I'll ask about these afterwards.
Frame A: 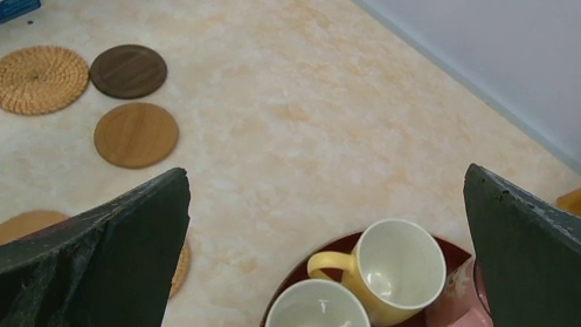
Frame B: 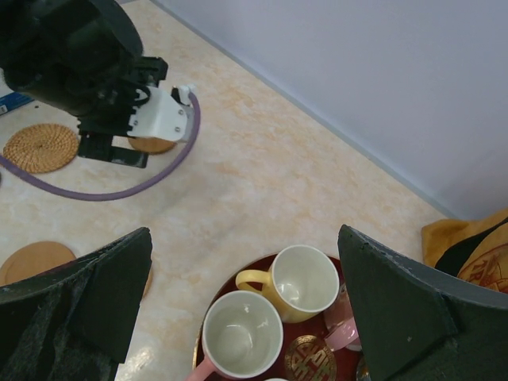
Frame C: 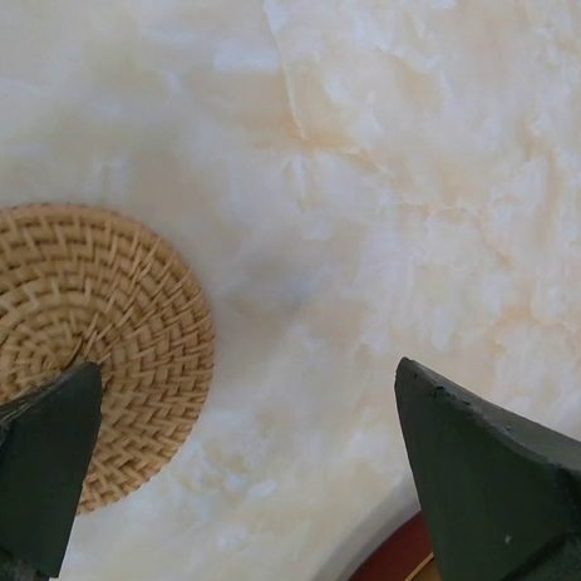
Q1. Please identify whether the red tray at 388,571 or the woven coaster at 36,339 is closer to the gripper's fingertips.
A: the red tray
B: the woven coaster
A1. B

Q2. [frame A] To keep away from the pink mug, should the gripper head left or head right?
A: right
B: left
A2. B

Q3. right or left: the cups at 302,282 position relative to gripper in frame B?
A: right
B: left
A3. A

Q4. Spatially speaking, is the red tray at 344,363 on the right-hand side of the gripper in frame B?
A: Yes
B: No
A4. A

